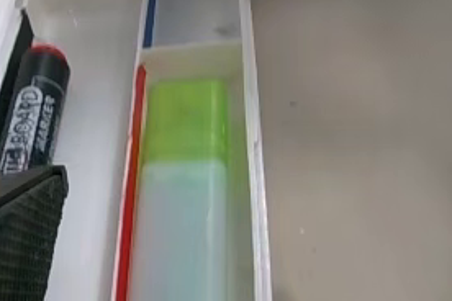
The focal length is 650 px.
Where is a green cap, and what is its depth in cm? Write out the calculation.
Position in the image: (184, 128)
Opposite edges: (146, 121), (226, 121)
Apparent size = 226 − 146 = 80 px
Actual size ≈ 2.5 cm
Distance = focal length × actual size ÷ apparent size = 650 × 2.5 ÷ 80 = 20.3 cm
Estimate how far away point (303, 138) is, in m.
0.21
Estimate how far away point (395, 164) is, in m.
0.20
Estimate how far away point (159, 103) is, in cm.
20.5
